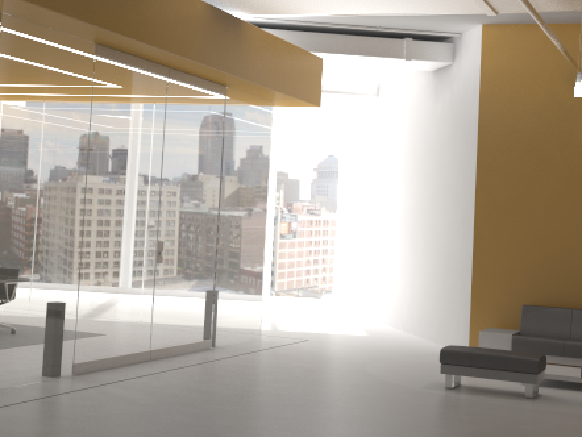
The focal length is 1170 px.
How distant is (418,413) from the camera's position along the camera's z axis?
10751mm

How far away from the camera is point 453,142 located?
56.4 ft

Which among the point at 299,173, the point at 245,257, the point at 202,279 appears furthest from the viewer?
the point at 299,173

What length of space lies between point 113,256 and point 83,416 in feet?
10.1

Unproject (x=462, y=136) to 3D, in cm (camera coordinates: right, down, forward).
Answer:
(242, -118, 1682)

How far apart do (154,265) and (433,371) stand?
11.6ft

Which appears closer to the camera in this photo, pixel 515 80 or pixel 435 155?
pixel 515 80

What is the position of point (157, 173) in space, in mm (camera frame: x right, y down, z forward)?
(-1487, -502, 12952)

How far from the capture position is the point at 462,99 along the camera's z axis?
16.9 m

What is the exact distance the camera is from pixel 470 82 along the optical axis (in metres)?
16.6

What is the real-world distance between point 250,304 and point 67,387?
5.44 metres

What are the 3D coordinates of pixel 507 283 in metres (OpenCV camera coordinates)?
(2.86, 0.85, 16.05)

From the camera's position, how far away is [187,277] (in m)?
13.9

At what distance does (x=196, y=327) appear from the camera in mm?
14230

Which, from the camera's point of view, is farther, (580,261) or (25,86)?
(580,261)

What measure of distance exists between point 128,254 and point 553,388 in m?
4.87

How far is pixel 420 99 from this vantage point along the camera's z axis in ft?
62.0

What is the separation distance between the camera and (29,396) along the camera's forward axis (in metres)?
9.98

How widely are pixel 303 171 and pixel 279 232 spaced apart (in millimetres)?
1328

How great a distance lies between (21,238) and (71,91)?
159 cm

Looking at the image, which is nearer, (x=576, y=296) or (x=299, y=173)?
(x=576, y=296)

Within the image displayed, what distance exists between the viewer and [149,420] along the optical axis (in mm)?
9307

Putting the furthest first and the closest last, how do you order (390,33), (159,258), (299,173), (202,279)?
(299,173), (390,33), (202,279), (159,258)
